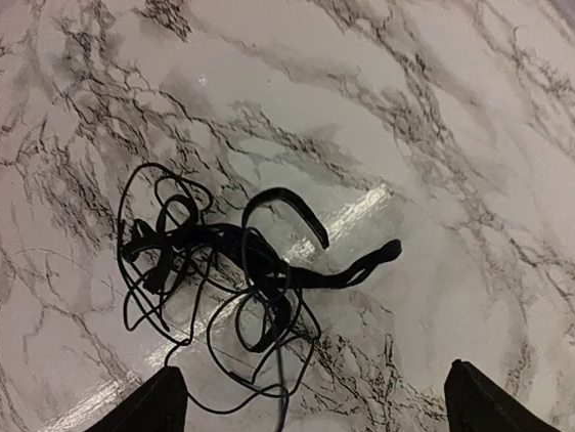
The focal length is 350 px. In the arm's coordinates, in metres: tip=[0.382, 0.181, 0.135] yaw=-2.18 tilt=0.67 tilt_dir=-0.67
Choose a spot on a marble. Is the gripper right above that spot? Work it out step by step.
Marble: at (430, 104)
Where the gripper would land: (307, 336)
Gap right in the picture ≈ 0.087 m
Gap up in the picture ≈ 0.151 m
Picture right, in the arm's axes = (cos(yaw), sin(yaw)) = (cos(-2.18), sin(-2.18)) = (-0.572, -0.820)
Picture up, in the arm's axes = (-sin(yaw), cos(yaw)) = (0.820, -0.572)
Move = gap right × picture right + gap up × picture up = 0.087 × (-0.572, -0.820) + 0.151 × (0.820, -0.572) = (0.074, -0.158) m
New position = tip + move = (0.382, 0.181) + (0.074, -0.158) = (0.456, 0.023) m
Length of the move = √(0.074² + (-0.158)²) = 0.174 m
Lined up (within 0.02 m)? 0.174 ≥ 0.02, so no
